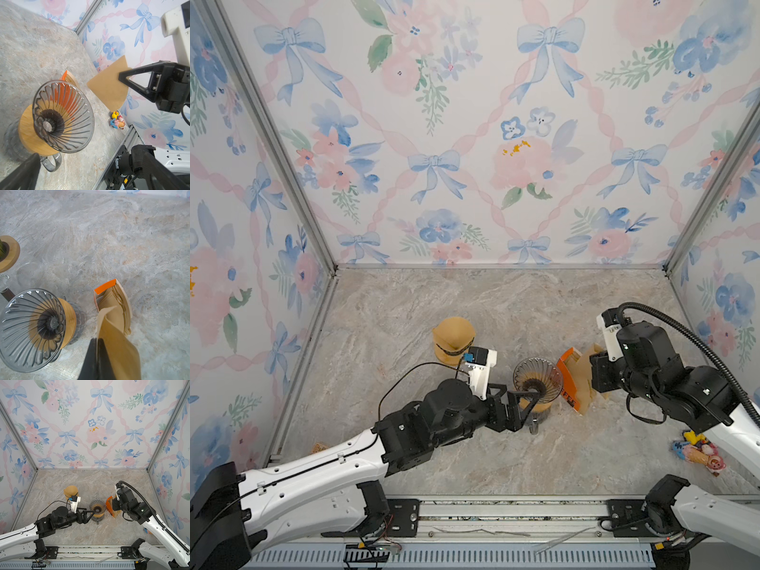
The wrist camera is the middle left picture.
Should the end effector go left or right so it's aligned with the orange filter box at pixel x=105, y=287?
Right, as far as I can tell.
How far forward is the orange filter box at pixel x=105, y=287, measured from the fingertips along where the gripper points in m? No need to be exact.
0.15 m in the pointing direction.
